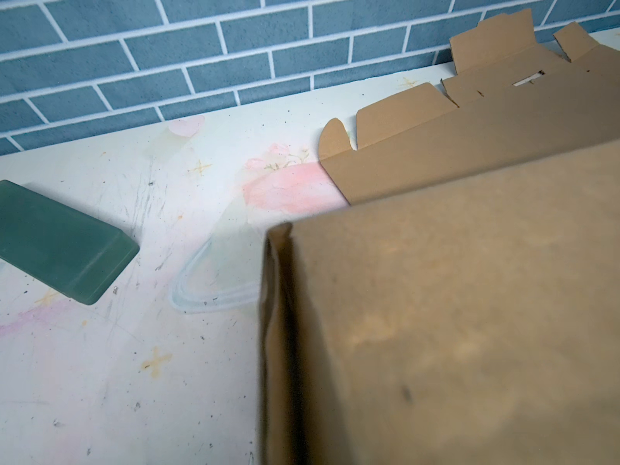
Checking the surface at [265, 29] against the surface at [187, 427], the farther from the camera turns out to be the surface at [265, 29].
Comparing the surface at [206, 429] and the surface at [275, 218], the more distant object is the surface at [275, 218].
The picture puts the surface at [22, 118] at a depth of 15 inches.
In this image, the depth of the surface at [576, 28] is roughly 17 inches.
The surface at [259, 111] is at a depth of 16 inches.
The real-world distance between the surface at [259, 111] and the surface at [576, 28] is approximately 19 inches.
